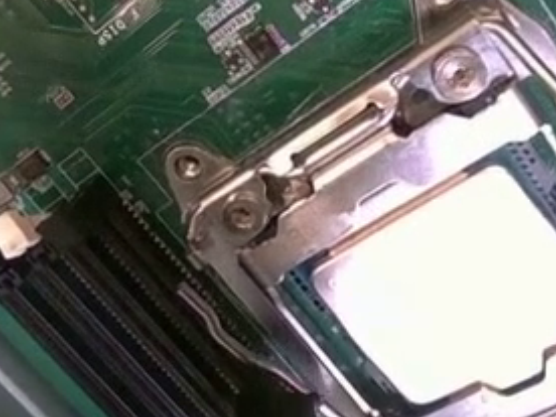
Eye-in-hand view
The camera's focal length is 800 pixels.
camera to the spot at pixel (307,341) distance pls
The depth is 16.3 centimeters.

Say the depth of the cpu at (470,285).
Roughly 14.8 centimeters.

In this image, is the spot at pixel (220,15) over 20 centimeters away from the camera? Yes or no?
no

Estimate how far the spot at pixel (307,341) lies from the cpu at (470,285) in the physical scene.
Around 3.5 centimeters, point to point.

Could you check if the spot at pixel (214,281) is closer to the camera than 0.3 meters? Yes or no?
yes

